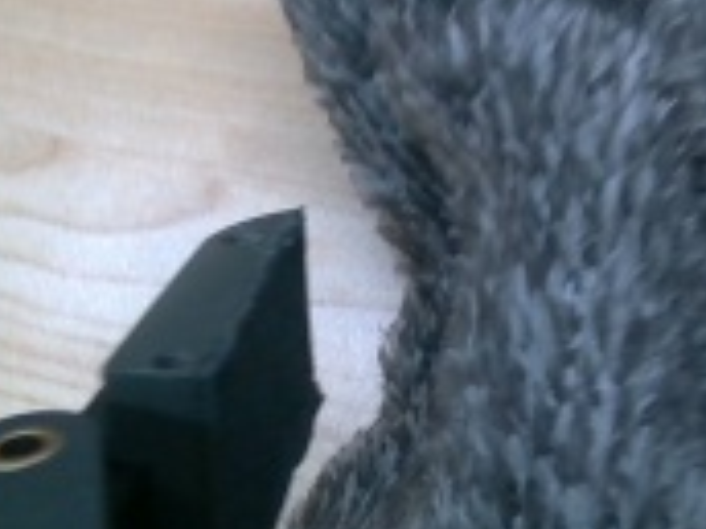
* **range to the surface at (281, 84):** 16 cm
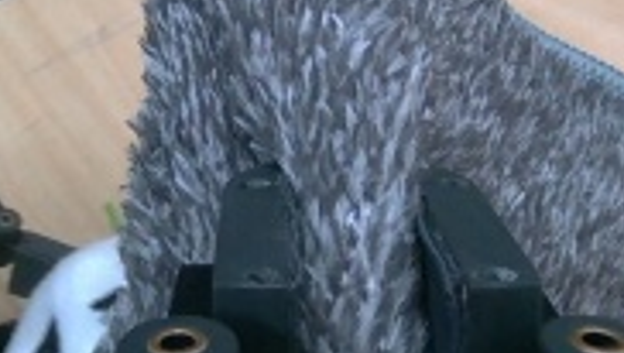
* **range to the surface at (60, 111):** 36 cm
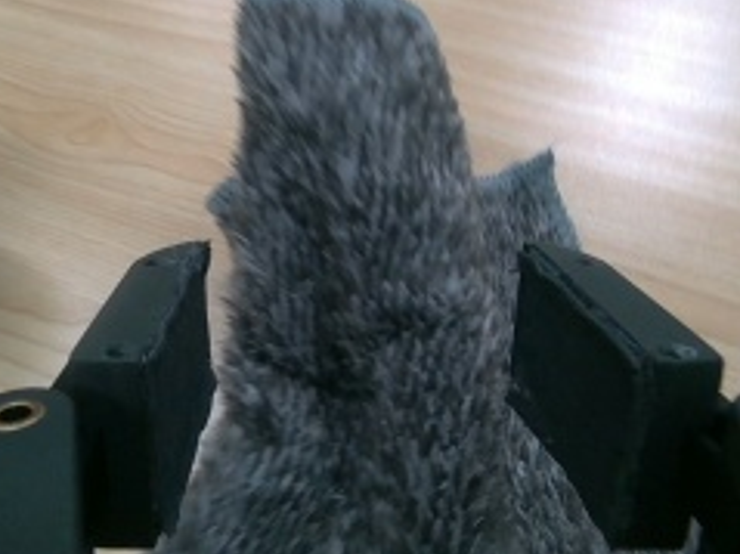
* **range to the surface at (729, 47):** 24 cm
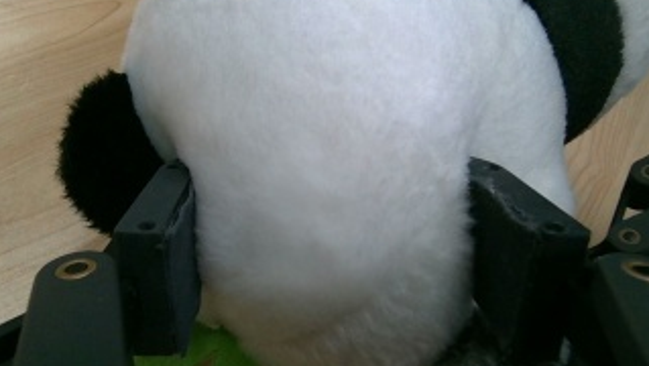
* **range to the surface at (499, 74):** 10 cm
